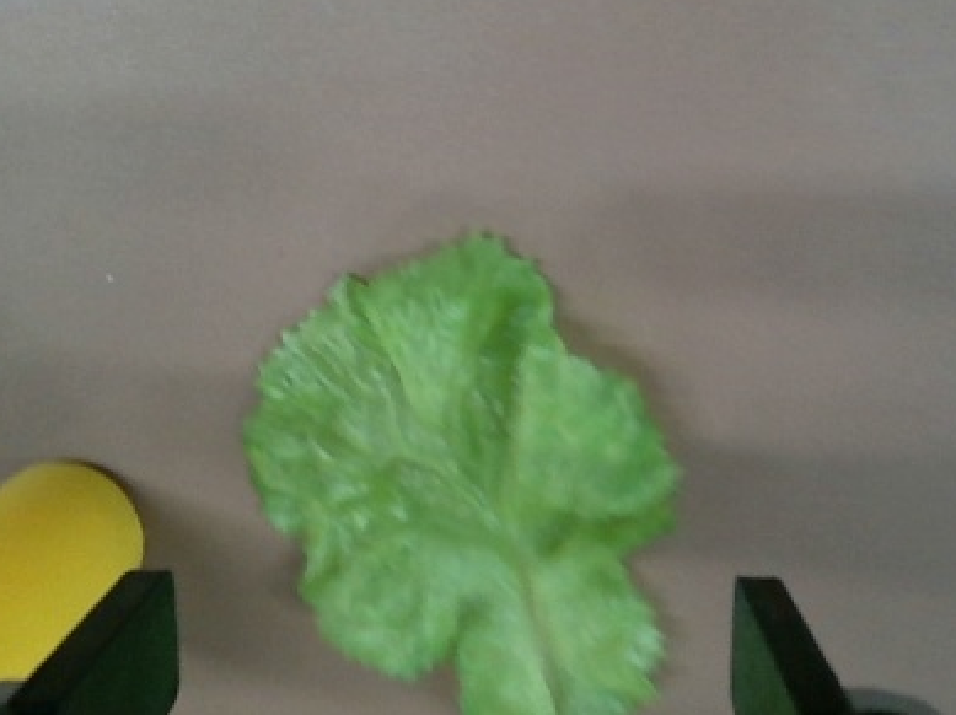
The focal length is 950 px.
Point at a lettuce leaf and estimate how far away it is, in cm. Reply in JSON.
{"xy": [465, 492], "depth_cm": 28.0}
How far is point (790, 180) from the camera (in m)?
0.27
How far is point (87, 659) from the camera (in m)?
0.12
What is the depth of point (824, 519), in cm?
29.0
